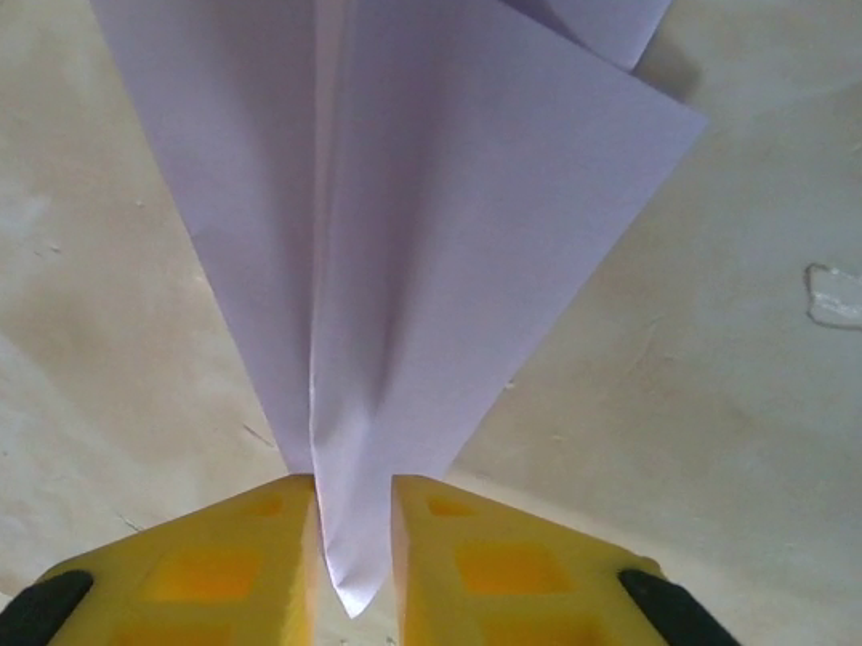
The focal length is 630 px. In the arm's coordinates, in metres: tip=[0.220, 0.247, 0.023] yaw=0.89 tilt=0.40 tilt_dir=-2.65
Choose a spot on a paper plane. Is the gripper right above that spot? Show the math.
Paper plane: pixel (449, 197)
Spot straight below the gripper: (384, 458)
Gap right in the image ≈ 0.010 m
Gap up in the image ≈ 0.044 m
Image right, in the arm's axes = (cos(yaw), sin(yaw)) = (cos(0.89), sin(0.89)) = (0.629, 0.777)
Image up, in the arm's axes = (-sin(yaw), cos(yaw)) = (-0.777, 0.629)
Move = gap right × image right + gap up × image up = 0.010 × (0.629, 0.777) + 0.044 × (-0.777, 0.629) = (-0.028, 0.035) m
Target = tip + move = (0.220, 0.247) + (-0.028, 0.035) = (0.192, 0.282) m
Distance to move = √((-0.028)² + 0.035²) = 0.045 m
Lined up (within 0.02 m)? 0.045 ≥ 0.02, so no
